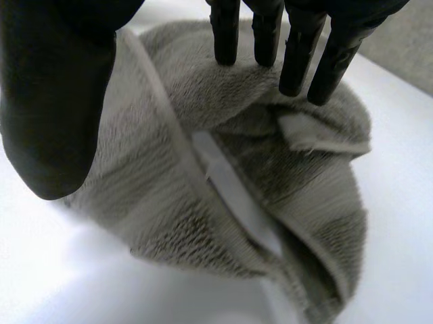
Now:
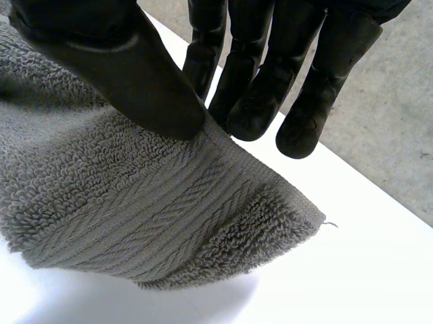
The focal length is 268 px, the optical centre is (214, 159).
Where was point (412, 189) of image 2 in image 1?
out of view
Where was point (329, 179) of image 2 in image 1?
out of view
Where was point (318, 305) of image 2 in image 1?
out of view
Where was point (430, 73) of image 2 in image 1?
out of view
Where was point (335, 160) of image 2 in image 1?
out of view
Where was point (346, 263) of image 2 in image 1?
out of view
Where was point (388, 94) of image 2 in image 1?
out of view
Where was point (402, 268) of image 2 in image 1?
out of view
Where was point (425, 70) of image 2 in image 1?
out of view
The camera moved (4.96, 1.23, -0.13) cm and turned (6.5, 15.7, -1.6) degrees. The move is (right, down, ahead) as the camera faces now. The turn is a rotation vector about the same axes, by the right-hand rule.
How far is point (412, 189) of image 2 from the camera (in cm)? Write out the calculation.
Same point in image 1: out of view, so can't triangulate
Depth ≈ 55.8 cm
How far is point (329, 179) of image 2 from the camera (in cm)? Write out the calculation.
Same point in image 1: out of view, so can't triangulate
Depth ≈ 53.0 cm
